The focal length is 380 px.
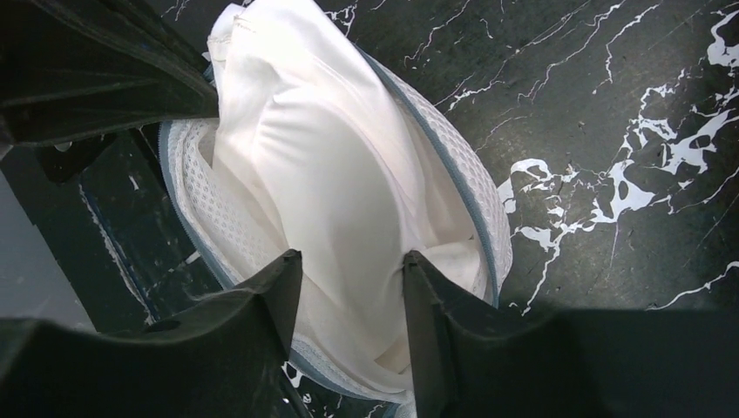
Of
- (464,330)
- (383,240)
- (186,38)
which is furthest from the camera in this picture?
(186,38)

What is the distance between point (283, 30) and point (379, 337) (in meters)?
0.134

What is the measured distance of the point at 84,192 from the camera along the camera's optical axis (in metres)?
0.299

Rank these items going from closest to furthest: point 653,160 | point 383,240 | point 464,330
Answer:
point 464,330 → point 383,240 → point 653,160

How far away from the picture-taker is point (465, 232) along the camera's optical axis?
6.34 inches

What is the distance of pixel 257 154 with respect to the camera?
6.68 inches

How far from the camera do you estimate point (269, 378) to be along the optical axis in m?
0.100

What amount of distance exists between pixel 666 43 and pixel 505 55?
8.0cm

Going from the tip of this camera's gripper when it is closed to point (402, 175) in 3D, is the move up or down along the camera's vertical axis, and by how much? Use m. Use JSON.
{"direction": "up", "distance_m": 0.032}

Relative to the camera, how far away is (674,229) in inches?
7.85

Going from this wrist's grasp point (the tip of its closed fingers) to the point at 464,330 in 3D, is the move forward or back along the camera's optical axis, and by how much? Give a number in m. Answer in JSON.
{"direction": "back", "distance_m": 0.084}

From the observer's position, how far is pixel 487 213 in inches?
5.86

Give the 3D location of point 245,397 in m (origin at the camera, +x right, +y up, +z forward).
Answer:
(-0.027, -0.039, 0.080)

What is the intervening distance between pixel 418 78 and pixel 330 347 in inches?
6.33

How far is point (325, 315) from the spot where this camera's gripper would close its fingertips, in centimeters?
3.6

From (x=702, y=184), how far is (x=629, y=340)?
22.4 centimetres

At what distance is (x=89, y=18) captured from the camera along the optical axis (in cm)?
11.3

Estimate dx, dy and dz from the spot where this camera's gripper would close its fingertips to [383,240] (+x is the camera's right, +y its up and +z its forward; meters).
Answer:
(0.013, 0.006, 0.003)

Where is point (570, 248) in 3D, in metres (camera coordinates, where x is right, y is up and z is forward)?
(0.113, -0.020, 0.213)

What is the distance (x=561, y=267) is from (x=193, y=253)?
24.8 centimetres

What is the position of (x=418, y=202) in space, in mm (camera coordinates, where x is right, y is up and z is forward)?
(20, 4, 152)

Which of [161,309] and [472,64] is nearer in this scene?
[472,64]

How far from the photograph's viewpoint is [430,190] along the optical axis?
0.511 ft

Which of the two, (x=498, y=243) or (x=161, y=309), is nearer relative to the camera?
(x=498, y=243)

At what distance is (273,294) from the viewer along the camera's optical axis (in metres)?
0.103

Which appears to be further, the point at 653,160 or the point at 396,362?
the point at 653,160

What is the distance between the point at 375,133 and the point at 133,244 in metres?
0.240
